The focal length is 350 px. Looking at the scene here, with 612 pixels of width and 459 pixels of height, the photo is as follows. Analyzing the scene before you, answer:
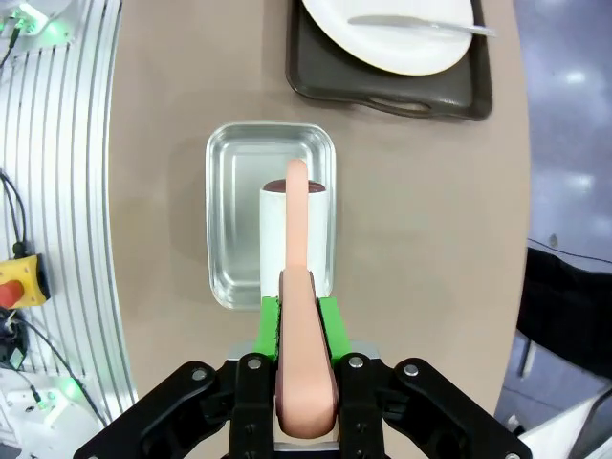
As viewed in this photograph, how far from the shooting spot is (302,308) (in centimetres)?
14.3

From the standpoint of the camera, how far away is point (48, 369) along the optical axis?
1.583 feet

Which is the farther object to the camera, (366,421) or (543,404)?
(543,404)

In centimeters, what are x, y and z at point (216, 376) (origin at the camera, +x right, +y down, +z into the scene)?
(-2.9, 4.5, 10.3)

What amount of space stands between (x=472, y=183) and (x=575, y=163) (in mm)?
1754

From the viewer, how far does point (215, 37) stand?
349 mm

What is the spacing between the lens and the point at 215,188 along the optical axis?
1.129 ft

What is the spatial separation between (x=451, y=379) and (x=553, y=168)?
1609 millimetres

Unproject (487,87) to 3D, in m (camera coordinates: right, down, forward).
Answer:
(0.246, -0.204, 0.400)

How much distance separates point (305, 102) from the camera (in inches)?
15.02

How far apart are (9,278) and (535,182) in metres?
2.00

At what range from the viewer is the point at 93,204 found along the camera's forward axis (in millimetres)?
474

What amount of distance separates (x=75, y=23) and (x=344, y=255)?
58.1 cm

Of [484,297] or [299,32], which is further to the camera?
[484,297]

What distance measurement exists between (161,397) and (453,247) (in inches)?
17.15

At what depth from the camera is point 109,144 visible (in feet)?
1.12

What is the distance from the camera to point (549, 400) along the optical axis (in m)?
1.77

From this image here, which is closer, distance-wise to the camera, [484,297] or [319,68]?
[319,68]

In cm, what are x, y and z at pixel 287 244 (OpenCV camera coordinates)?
(-1.0, 0.4, 18.1)

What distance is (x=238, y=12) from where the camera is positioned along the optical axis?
1.146 feet

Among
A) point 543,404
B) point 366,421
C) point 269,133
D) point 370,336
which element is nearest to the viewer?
point 366,421

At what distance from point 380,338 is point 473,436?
1.254ft

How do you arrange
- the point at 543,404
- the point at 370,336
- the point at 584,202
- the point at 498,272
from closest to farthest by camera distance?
the point at 370,336 → the point at 498,272 → the point at 584,202 → the point at 543,404
